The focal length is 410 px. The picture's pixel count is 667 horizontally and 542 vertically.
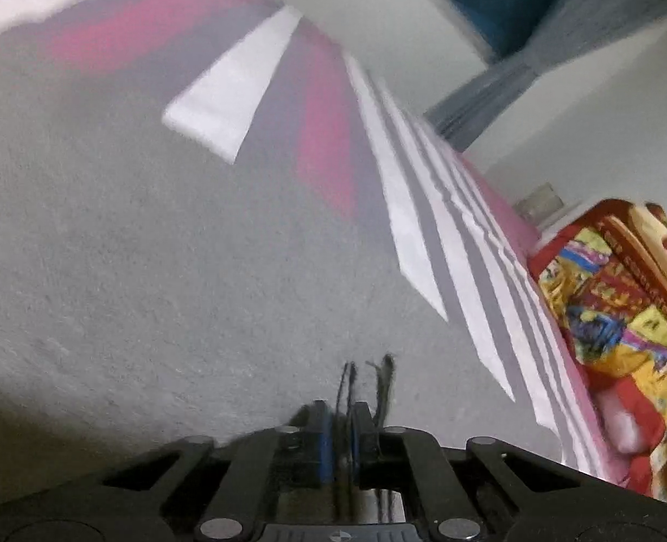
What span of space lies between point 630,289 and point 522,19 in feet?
5.196

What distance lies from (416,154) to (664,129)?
1.589 m

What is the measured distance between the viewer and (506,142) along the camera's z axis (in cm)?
199.7

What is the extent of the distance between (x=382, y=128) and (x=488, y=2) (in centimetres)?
159.2

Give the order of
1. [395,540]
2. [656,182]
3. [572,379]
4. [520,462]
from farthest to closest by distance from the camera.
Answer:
[656,182] → [572,379] → [520,462] → [395,540]

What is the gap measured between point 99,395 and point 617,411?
2.676 ft

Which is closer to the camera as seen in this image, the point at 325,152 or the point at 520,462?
the point at 520,462

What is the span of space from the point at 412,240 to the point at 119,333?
11.45 inches

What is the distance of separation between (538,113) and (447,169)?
1.491 meters

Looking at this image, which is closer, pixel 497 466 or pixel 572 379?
pixel 497 466

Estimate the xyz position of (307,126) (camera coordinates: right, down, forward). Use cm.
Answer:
(-2.4, -13.5, 36.2)

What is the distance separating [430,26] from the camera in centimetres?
162.2

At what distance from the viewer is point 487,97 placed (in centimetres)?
175.0

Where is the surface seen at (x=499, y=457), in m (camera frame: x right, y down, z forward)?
(0.038, 0.041, 0.080)

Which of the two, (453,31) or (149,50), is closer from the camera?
(149,50)

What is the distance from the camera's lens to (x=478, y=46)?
168.3 centimetres

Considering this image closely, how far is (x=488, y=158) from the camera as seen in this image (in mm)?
2085

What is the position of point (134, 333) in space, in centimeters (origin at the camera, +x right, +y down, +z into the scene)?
(-6.5, 1.9, 12.1)

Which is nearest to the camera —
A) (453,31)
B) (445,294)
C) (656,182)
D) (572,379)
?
(445,294)

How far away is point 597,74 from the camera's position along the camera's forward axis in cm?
169.0

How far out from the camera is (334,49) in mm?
846

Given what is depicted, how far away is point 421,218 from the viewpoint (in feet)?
1.421

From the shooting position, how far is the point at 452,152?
1.128 metres
